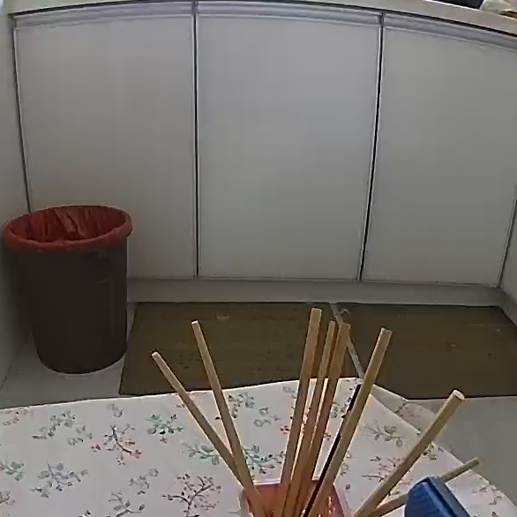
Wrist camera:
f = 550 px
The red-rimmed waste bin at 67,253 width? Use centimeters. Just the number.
22.6

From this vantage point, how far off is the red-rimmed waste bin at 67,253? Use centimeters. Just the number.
97.5

